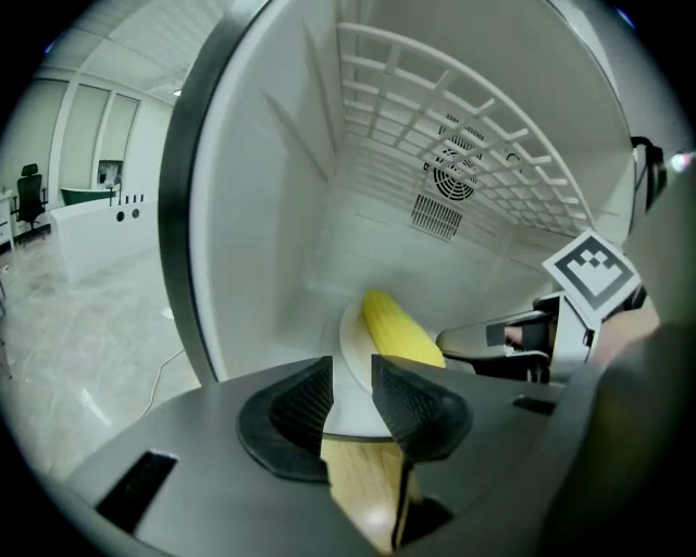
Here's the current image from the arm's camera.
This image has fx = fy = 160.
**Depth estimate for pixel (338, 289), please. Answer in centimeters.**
approximately 29.2 cm

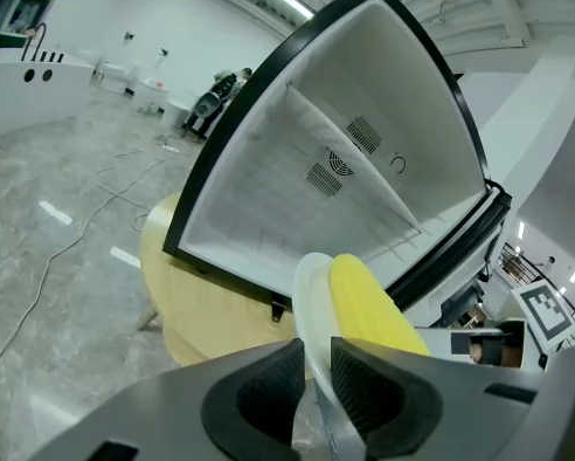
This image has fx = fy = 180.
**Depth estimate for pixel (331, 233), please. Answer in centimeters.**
approximately 47.9 cm

